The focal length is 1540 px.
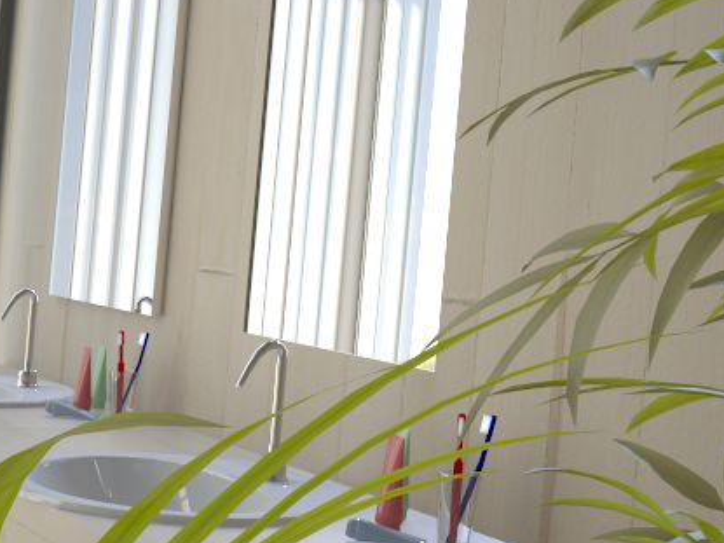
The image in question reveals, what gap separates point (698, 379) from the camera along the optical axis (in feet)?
5.83

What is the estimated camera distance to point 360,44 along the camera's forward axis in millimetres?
2535

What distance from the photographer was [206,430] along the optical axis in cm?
294

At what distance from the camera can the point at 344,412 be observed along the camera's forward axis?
0.72ft

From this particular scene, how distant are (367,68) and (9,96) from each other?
1.92m

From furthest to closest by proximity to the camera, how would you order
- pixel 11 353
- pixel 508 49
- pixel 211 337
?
pixel 11 353, pixel 211 337, pixel 508 49

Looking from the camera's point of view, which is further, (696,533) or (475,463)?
(475,463)

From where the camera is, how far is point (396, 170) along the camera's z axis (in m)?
2.41

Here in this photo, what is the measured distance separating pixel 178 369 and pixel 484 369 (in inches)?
41.8

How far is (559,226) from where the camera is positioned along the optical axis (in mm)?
2027

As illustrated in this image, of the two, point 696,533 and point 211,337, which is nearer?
point 696,533

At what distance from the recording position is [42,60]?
3949mm

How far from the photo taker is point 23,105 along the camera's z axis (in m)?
4.06

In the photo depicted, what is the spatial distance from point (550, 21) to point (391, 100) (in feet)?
1.38

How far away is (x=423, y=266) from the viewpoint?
232 cm

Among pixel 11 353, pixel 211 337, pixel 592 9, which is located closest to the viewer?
pixel 592 9

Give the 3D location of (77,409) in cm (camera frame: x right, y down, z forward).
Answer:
(-55, 27, 304)

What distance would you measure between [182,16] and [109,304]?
2.14 ft

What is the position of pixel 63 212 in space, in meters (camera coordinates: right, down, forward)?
(-0.70, -0.14, 3.66)

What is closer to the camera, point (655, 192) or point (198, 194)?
point (655, 192)

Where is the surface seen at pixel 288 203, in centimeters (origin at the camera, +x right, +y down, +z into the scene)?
(-13, -12, 272)

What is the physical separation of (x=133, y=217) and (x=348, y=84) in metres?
0.87

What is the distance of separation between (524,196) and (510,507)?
0.42 m
